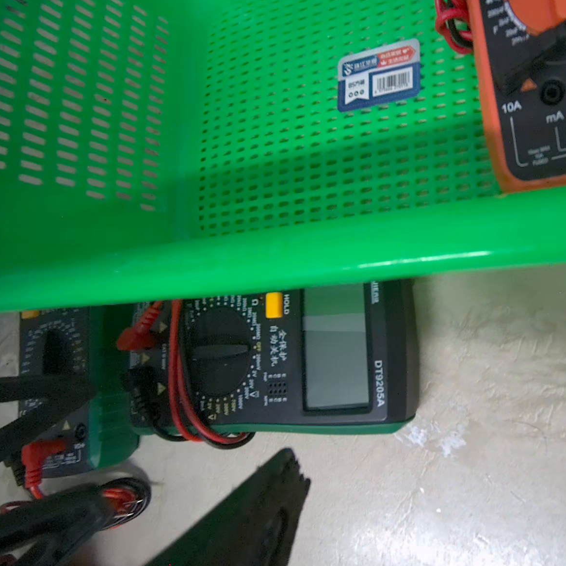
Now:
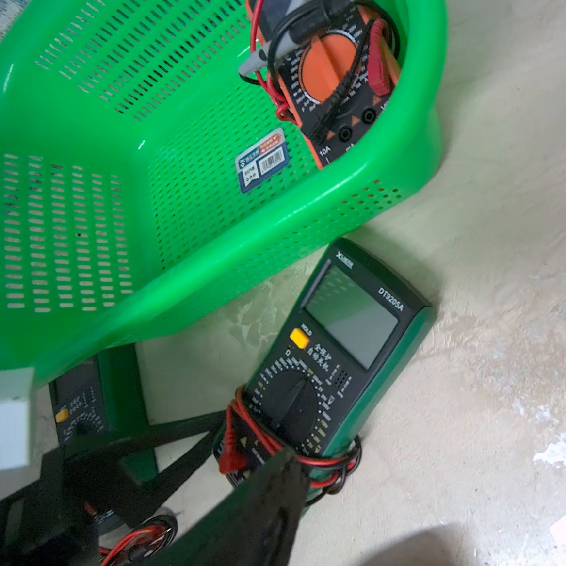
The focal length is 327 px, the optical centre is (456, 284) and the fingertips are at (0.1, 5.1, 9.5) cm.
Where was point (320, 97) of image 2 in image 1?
[533, 22]
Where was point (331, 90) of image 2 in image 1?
[557, 18]
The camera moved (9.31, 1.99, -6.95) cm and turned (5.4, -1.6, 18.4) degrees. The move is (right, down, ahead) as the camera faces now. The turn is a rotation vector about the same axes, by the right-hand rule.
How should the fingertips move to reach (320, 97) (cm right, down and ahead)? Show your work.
Same point in image 1: (533, 22)
Lens distortion: small
Without the rotation = (533, 22) rotated by (-5.4, 1.6, -18.4) degrees = (460, 57)
Shift in x = 460 - 320 = 140 px
Pixels from centre = 460 - 456 = 4 px
Depth = (focal length · move right - pixels from centre · move ahead) / shift = (327 · 9.31 - 4 · (-6.95)) / 140 = (3044.37 - (-27.8)) / 140 = 3072.17 / 140 = 21.9 cm
Right of the camera ≈ -9.1 cm
Down from the camera ≈ -11.7 cm
Offset = (right, down, depth) - fingertips = (-9.1, -11.7, 21.9) - (0.1, 5.1, 9.5) = (-9.2, -16.8, 12.4) cm
Would closing now pinch that exact spot? no
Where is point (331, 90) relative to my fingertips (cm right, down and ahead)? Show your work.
Same point in image 1: (557, 18)
Lens distortion: small
Without the rotation = (557, 18) rotated by (-5.4, 1.6, -18.4) degrees = (480, 46)
Shift in x = 480 - 331 = 149 px
Pixels from centre = 480 - 456 = 24 px
Depth = (focal length · move right - pixels from centre · move ahead) / shift = (327 · 9.31 - 24 · (-6.95)) / 149 = (3044.37 - (-166.8)) / 149 = 3211.17 / 149 = 21.6 cm
Right of the camera ≈ -8.3 cm
Down from the camera ≈ -12.0 cm
Offset = (right, down, depth) - fingertips = (-8.3, -12.0, 21.6) - (0.1, 5.1, 9.5) = (-8.4, -17.1, 12.1) cm
Would closing now pinch that exact spot? no
